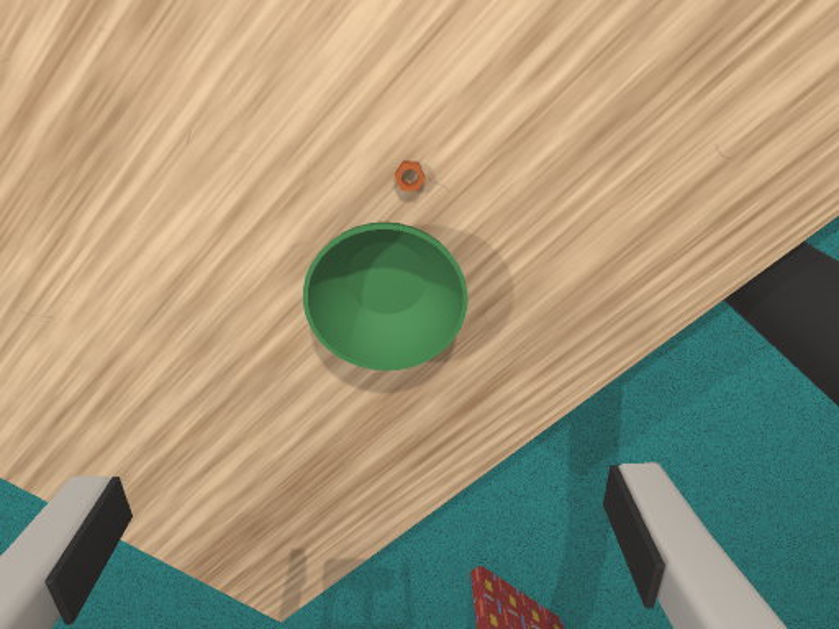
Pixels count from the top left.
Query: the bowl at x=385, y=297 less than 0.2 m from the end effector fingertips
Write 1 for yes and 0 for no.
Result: 0
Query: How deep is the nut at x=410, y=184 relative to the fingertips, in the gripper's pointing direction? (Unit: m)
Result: 0.255
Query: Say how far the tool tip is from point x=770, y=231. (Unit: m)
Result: 0.359
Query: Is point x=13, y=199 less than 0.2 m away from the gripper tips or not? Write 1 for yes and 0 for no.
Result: 0
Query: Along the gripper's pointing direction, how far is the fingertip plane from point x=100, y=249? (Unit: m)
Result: 0.260
